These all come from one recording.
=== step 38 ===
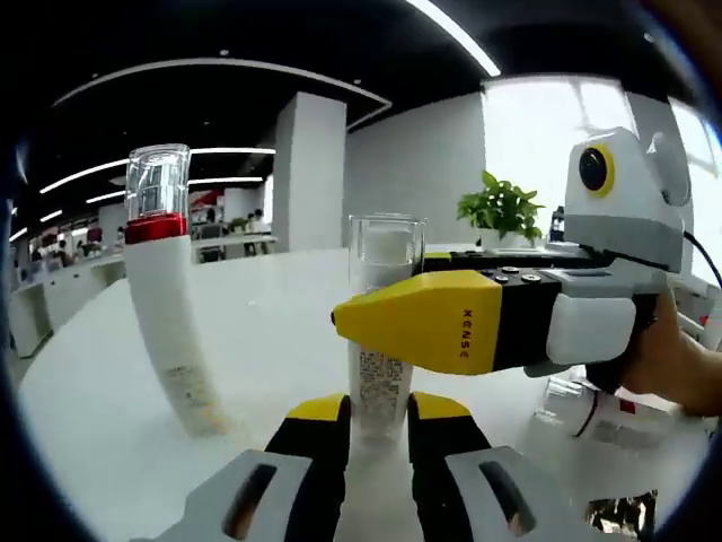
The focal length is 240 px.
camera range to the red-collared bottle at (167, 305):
0.083 metres
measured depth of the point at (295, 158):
2.305 metres
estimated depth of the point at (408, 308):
0.064 metres
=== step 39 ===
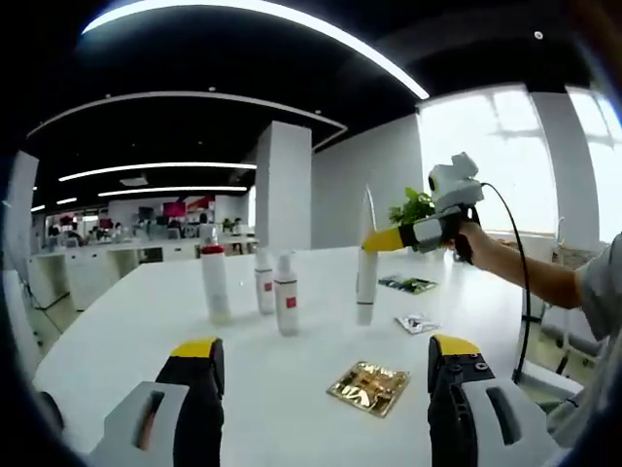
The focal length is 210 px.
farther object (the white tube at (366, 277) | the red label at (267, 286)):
the red label
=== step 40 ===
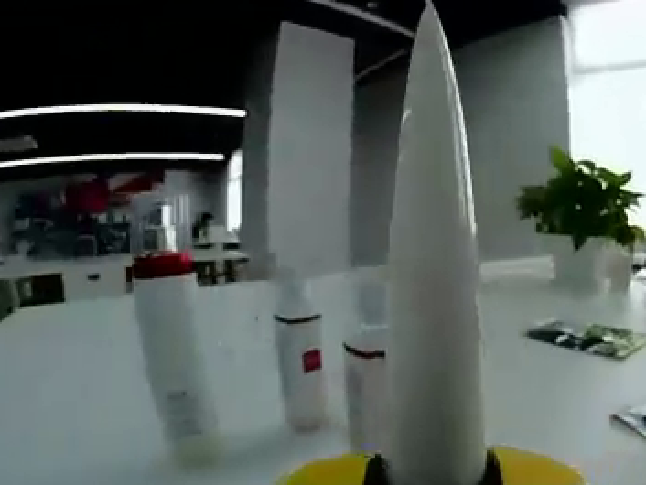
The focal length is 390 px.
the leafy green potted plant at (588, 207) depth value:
0.816 metres
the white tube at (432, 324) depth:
0.080 metres
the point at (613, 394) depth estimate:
0.238 metres
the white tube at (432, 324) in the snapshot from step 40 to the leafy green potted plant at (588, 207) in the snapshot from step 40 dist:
0.981 metres
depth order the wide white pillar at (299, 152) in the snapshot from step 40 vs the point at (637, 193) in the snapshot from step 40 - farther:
the wide white pillar at (299, 152) in the snapshot from step 40
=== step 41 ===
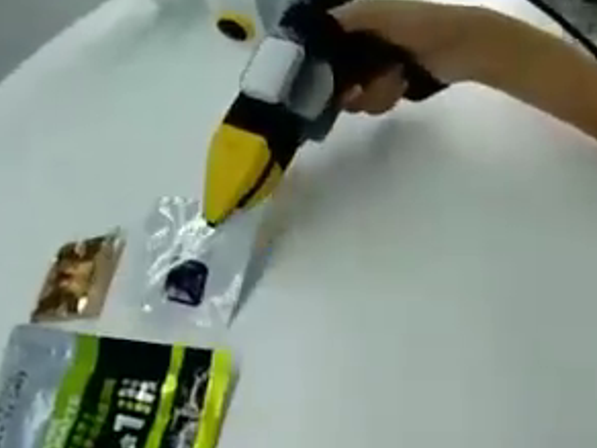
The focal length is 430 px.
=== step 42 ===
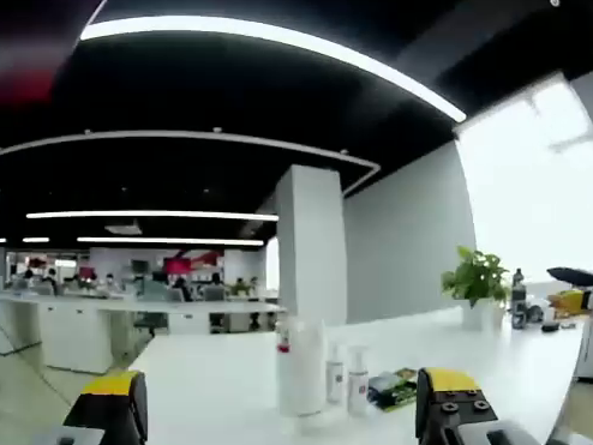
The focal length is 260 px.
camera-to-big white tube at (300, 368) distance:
0.313 metres
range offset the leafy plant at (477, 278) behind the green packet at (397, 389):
0.516 metres
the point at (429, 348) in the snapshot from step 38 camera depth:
0.065 metres
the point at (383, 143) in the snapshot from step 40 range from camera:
3.715 metres
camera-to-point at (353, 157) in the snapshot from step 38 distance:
3.569 metres
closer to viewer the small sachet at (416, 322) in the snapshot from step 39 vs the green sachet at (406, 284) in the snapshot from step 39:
the small sachet
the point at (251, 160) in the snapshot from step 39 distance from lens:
4.310 metres
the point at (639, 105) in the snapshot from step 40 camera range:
1.681 metres
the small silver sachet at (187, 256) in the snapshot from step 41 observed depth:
0.238 metres
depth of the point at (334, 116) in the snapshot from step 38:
2.431 metres
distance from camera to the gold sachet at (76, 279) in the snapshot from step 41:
0.257 metres
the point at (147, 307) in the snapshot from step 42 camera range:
2.180 metres
